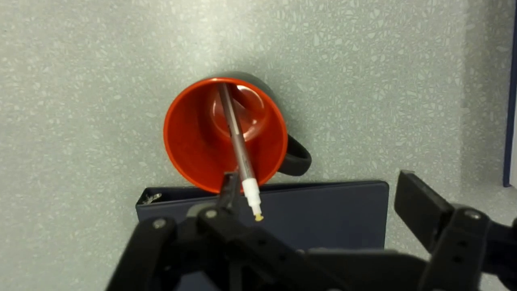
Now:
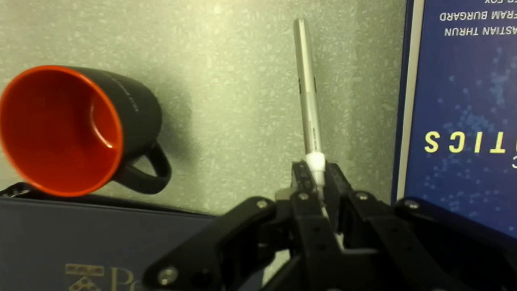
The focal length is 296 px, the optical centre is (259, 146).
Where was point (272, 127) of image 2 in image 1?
[384, 91]
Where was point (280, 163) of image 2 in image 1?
[395, 123]
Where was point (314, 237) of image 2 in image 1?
on the gripper
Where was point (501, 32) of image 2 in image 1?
out of view
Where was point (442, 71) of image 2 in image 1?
out of view
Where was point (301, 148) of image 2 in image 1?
[414, 105]
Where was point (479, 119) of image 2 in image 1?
out of view
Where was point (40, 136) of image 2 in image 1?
[187, 145]
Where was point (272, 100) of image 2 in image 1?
[383, 65]
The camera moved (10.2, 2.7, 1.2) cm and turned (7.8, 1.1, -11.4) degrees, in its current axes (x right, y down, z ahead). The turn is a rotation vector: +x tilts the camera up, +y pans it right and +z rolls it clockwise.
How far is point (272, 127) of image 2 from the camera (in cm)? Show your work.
In image 1: (384, 91)
Lens distortion: small
Without the rotation = (384, 91) rotated by (-7.8, -1.1, 11.4) degrees = (380, 157)
Shift in x = 380 − 272 = 108 px
Pixels from centre = 380 − 259 = 121 px
Depth = (focal length × move right − pixels from centre × move ahead) ÷ shift = (296 × 10.2 − 121 × 1.2) ÷ 108 = (3019.2 − 145.2) ÷ 108 = 2874 ÷ 108 = 26.6 cm
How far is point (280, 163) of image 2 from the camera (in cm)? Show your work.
In image 1: (395, 123)
Lens distortion: small
Without the rotation = (395, 123) rotated by (-7.8, -1.1, 11.4) degrees = (387, 190)
Shift in x = 387 − 280 = 107 px
Pixels from centre = 387 − 259 = 128 px
Depth = (focal length × move right − pixels from centre × move ahead) ÷ shift = (296 × 10.2 − 128 × 1.2) ÷ 107 = (3019.2 − 153.6) ÷ 107 = 2865.6 ÷ 107 = 26.8 cm
